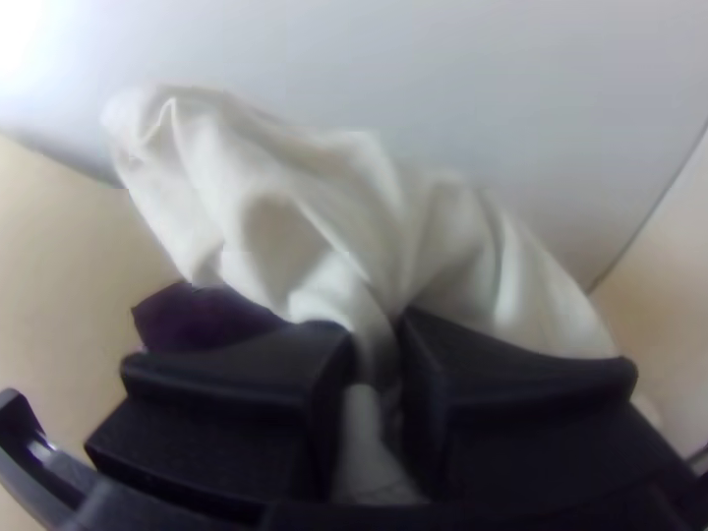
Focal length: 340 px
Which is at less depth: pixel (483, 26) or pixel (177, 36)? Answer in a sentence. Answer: In this photo, of pixel (483, 26) and pixel (177, 36), the one closer to the camera is pixel (483, 26).
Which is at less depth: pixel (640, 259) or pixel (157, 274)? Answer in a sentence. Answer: In this photo, of pixel (640, 259) and pixel (157, 274), the one closer to the camera is pixel (157, 274).
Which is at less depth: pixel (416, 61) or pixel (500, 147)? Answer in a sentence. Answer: In this photo, of pixel (416, 61) and pixel (500, 147), the one closer to the camera is pixel (416, 61).
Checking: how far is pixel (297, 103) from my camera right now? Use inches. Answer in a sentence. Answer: By my estimate, pixel (297, 103) is 14.9 inches from the camera.
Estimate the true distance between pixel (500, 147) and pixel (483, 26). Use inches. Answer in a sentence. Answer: The segment joining pixel (500, 147) and pixel (483, 26) has a length of 5.9 inches.
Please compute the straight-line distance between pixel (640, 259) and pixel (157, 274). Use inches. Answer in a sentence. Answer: The direct distance between pixel (640, 259) and pixel (157, 274) works out to 28.0 inches.
